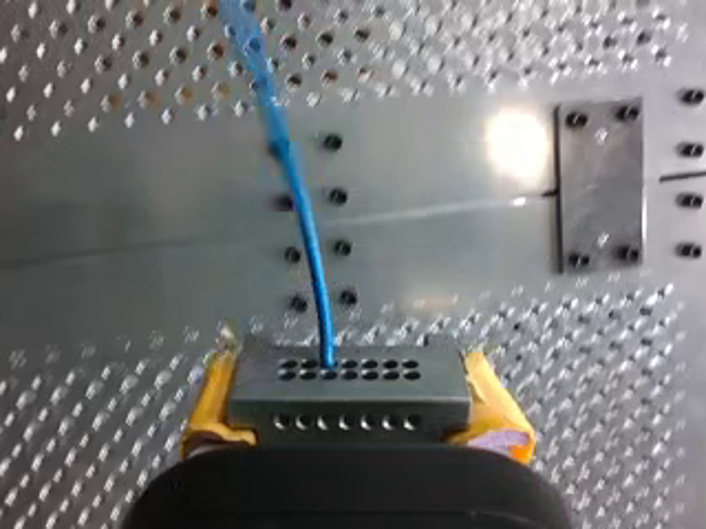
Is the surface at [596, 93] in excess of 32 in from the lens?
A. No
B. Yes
A
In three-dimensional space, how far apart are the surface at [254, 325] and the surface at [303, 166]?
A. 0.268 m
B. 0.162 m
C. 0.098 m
C
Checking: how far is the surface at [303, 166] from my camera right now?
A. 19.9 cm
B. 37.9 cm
B
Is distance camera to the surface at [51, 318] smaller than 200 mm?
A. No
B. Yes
A
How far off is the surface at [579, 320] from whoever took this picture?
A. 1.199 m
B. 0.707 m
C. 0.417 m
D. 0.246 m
C
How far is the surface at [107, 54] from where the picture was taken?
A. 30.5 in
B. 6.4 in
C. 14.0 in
C
